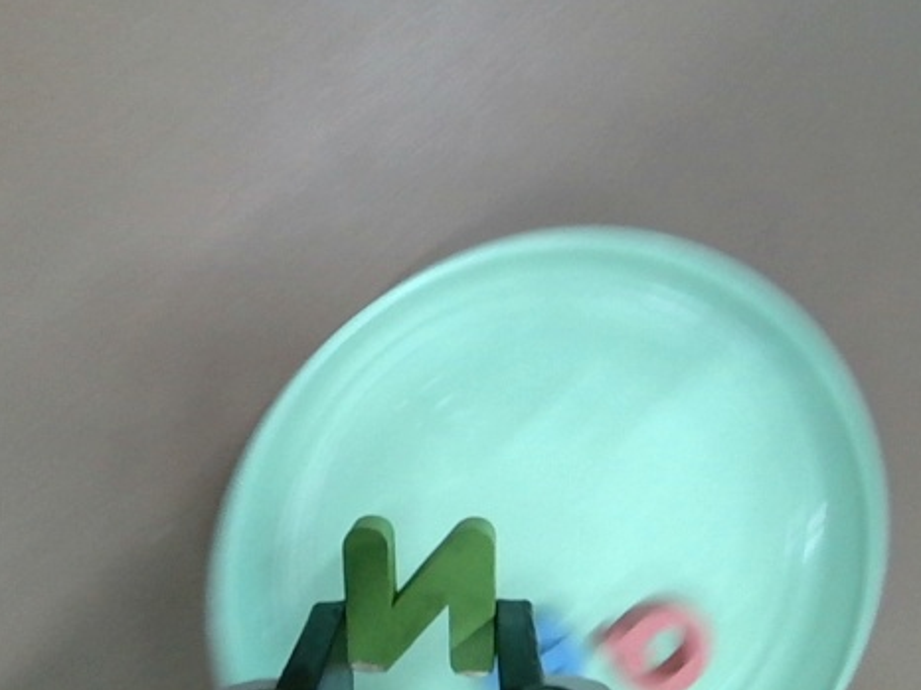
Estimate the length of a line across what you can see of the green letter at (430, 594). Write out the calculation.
Real size ~ 3.0 cm
Edges: (347, 593), (496, 596)
Apparent size = sqrt((496 - 347)**2 + (596 - 593)**2) = 149 px
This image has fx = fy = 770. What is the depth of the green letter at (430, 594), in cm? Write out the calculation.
Depth = focal length * real size / apparent size = 770 * 3.0 / 149 = 15.5 cm
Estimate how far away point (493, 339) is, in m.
0.225
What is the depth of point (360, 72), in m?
0.212
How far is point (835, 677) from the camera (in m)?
0.239
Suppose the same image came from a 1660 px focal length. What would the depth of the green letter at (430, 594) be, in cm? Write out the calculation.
Depth = focal length * real size / apparent size = 1660 * 3.0 / 149 = 33.4 cm
